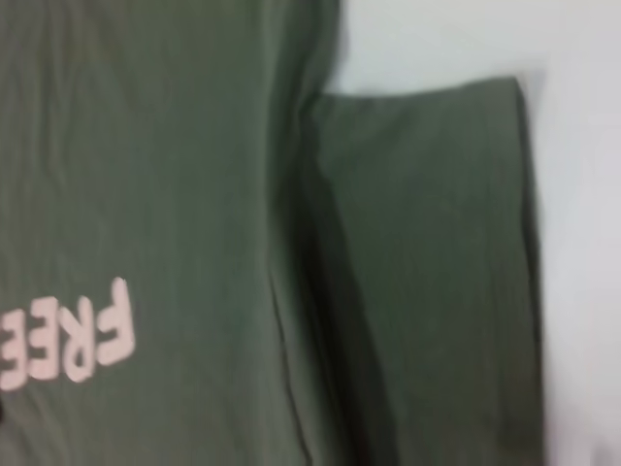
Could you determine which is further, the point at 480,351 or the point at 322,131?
the point at 322,131

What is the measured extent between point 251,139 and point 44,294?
0.21m

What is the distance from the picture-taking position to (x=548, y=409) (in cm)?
20.4

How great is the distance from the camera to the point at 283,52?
10.78 inches

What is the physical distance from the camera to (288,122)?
0.866 feet

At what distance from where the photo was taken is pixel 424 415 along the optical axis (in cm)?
22.7

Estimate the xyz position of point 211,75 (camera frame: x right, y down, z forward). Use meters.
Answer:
(-0.058, -0.088, 0.325)

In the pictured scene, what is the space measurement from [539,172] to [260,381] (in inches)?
6.00

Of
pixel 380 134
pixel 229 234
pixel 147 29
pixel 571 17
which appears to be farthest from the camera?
pixel 147 29

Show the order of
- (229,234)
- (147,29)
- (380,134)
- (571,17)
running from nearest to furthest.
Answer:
(571,17), (380,134), (229,234), (147,29)

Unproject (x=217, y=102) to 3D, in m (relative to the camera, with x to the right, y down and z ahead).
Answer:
(-0.053, -0.072, 0.318)

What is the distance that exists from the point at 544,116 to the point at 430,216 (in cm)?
5.5

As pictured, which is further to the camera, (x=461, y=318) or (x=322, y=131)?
(x=322, y=131)

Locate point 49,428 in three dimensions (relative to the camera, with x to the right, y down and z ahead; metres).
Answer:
(-0.171, 0.124, 0.381)

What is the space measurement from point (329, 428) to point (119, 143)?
229mm

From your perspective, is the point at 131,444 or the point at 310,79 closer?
the point at 310,79

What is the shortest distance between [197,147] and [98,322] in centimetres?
12.8

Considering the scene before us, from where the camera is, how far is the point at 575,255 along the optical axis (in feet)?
0.66

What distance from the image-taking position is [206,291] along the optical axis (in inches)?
12.03

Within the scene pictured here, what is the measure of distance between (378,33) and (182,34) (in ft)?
0.45

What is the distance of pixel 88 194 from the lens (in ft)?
1.27

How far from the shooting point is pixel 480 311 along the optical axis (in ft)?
0.72

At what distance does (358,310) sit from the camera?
9.72 inches
